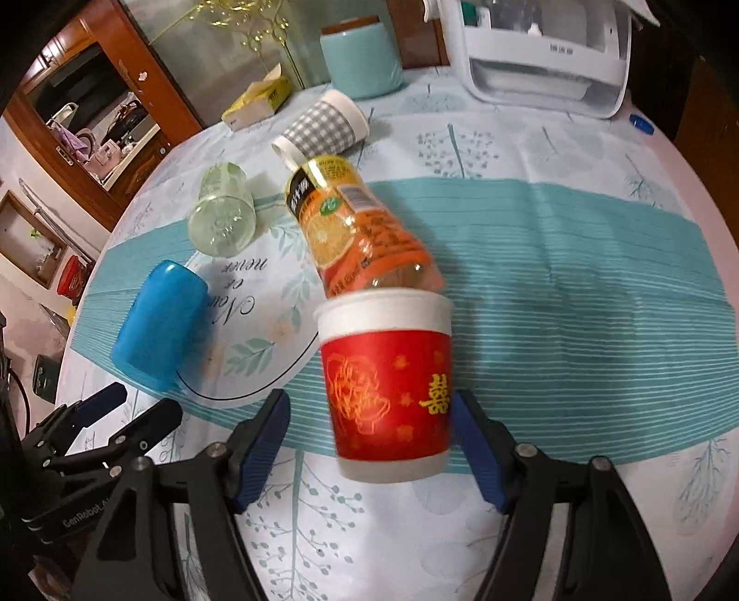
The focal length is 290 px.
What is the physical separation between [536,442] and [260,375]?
184 mm

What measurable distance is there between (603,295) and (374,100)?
0.383 m

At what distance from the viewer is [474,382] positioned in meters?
0.153

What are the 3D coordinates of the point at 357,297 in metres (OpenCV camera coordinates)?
(-0.005, -0.009, 0.114)

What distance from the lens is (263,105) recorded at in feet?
1.201

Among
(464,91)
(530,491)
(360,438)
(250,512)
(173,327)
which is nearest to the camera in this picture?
(530,491)

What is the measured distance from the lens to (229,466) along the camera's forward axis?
0.071 metres

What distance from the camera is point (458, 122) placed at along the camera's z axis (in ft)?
0.847

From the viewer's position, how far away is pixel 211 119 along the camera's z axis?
19.81 inches

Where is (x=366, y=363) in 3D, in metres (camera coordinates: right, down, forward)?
(-0.002, 0.017, 0.109)

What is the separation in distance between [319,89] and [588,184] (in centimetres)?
48.7

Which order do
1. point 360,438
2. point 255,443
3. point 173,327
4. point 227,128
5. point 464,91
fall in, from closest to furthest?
point 255,443, point 360,438, point 173,327, point 464,91, point 227,128

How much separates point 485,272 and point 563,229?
83 millimetres

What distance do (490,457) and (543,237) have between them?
17.2 cm

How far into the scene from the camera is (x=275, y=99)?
1.243 ft

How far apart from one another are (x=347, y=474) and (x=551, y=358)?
0.433 feet

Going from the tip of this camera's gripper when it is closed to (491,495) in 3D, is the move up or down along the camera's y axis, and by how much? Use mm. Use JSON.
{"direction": "down", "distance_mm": 19}

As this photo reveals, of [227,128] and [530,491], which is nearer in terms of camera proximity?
[530,491]

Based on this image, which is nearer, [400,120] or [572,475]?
[572,475]

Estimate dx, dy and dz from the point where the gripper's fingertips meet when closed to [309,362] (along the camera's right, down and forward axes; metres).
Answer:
(-0.041, -0.008, 0.053)

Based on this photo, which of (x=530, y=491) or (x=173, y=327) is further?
(x=173, y=327)

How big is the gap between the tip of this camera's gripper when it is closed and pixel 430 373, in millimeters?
33

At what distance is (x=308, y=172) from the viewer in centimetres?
17.2

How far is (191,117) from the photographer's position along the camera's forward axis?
0.474 meters

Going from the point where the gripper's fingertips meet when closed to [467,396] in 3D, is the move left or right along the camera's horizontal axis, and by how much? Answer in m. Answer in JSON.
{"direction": "right", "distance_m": 0.039}

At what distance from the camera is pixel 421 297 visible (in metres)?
0.114

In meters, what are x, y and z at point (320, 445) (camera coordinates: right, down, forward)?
(-0.030, 0.077, 0.159)
